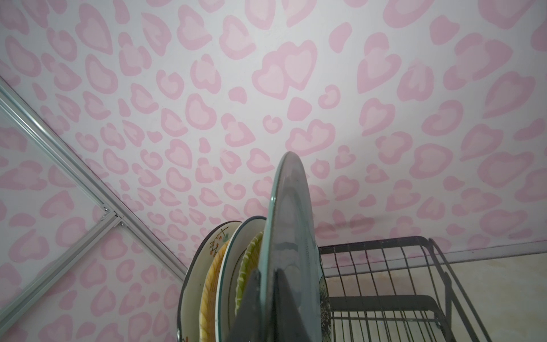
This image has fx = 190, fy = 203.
The distance between the camera and pixel <392, 234> comes out to 46.8 centimeters.
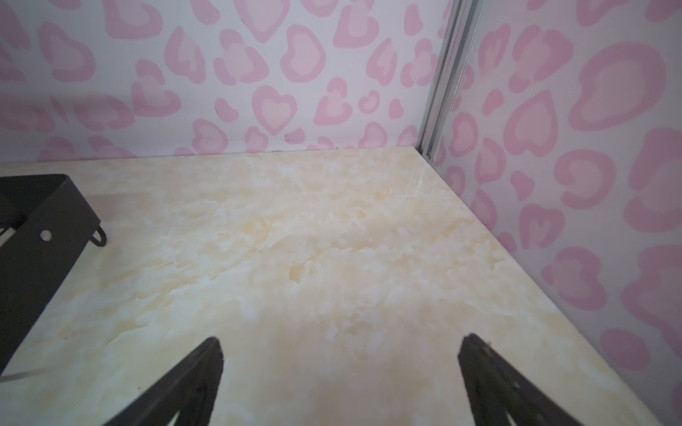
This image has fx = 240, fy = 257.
The distance between the camera and pixel <607, 231> comes out to 24.0 centimeters.
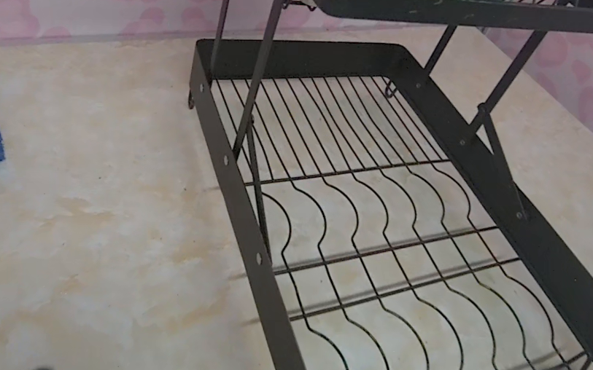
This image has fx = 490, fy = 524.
The distance between the camera and pixel <46, 32> comes out to 57.1 centimeters.
